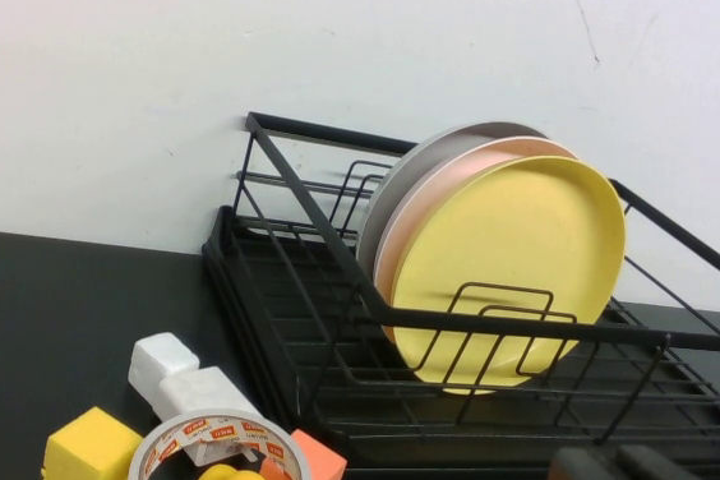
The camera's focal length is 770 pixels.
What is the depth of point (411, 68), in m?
0.683
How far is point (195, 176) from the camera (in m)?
0.672
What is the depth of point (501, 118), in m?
0.746
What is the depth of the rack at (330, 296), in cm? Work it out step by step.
True size ~ 46.4 cm
Opposite edges: (214, 281), (699, 373)
Size in pixels = sqrt((699 - 214)**2 + (373 - 281)**2) = 494 px
Distance from the camera = focal length * true size / size in pixels = 770 * 46.4 / 494 = 72.3 cm
